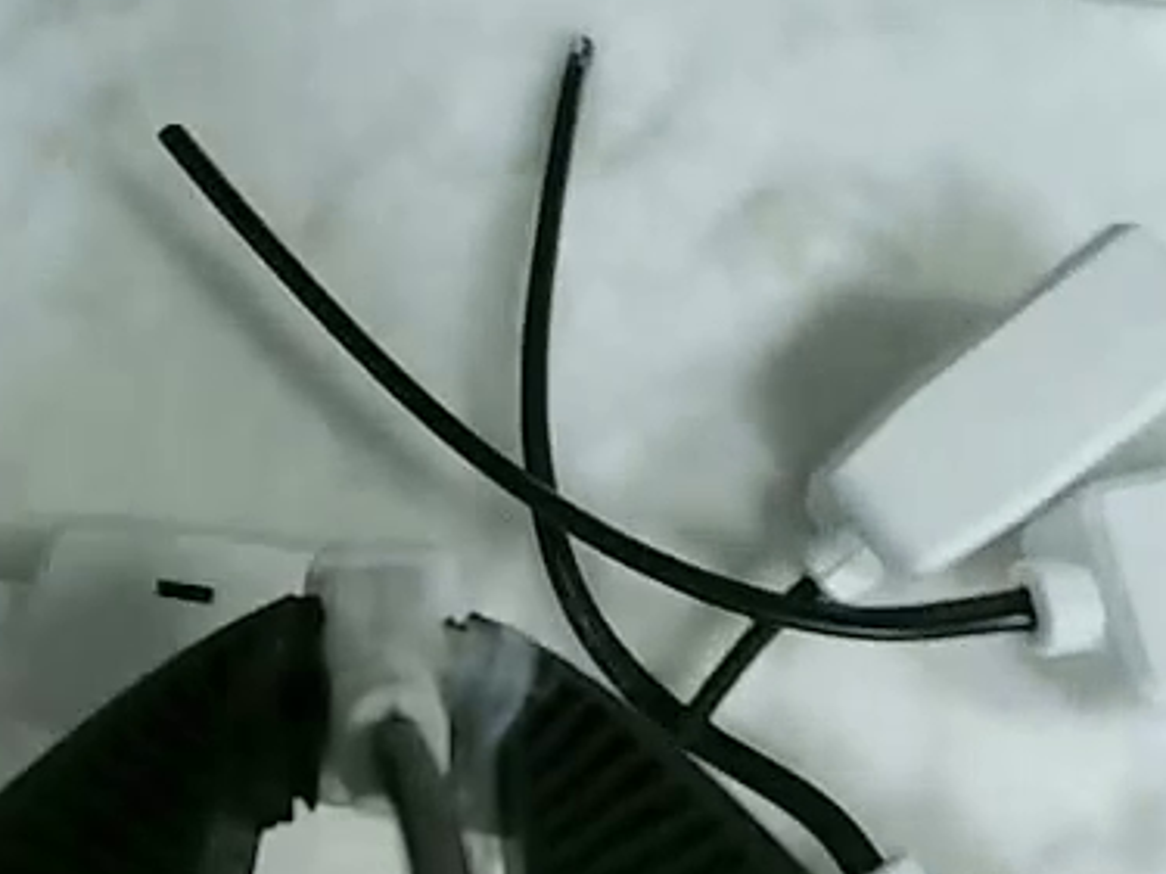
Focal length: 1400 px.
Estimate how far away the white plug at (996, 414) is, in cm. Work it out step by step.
Actual size ≈ 2.0 cm
Edges: (951, 357), (1059, 493)
Size in pixels = √((1059 - 951)² + (493 - 357)²) = 174 px
Distance from the camera = focal length · actual size / size in pixels = 1400 · 2.0 / 174 = 16.1 cm
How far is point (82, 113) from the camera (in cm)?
19.8
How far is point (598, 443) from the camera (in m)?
0.190
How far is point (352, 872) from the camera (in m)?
0.173
